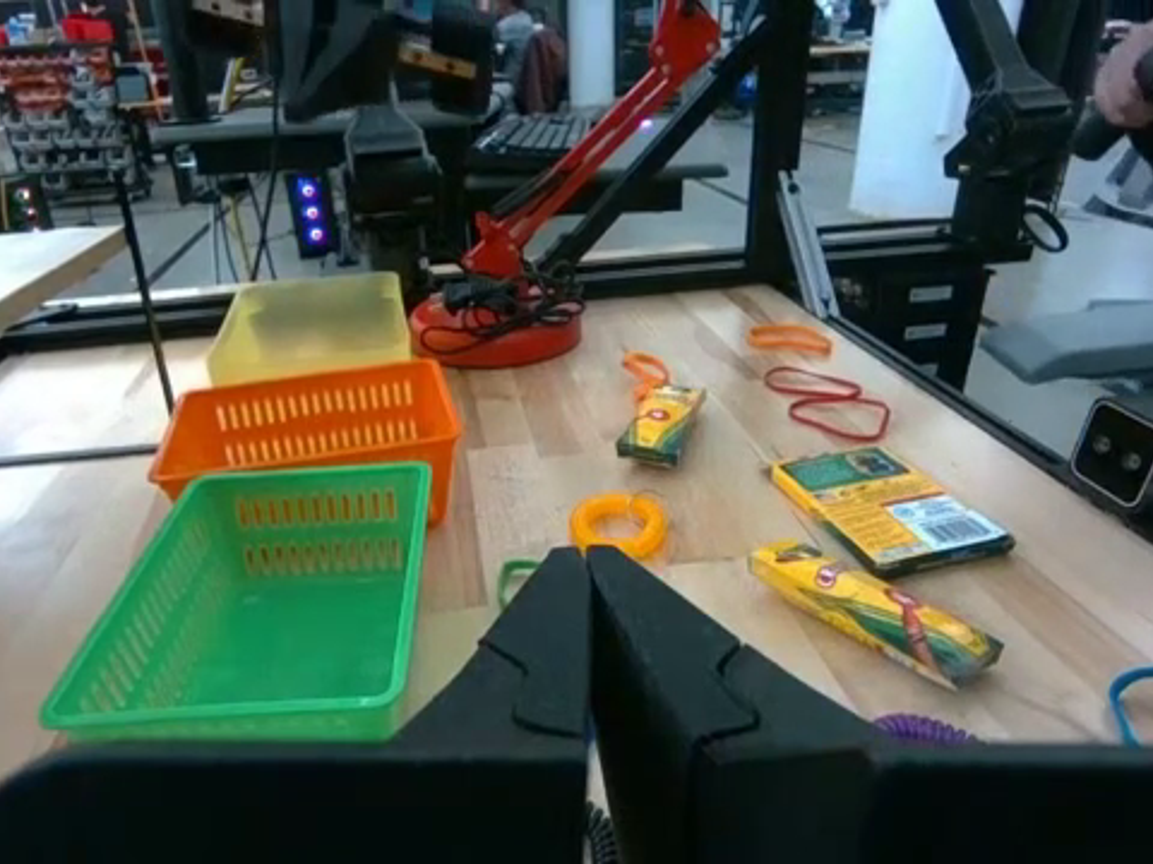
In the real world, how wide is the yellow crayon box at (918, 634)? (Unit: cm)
roughly 2.6 centimeters
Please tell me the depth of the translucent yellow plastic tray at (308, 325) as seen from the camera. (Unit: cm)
roughly 65.5 centimeters
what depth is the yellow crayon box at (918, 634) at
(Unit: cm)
roughly 29.5 centimeters
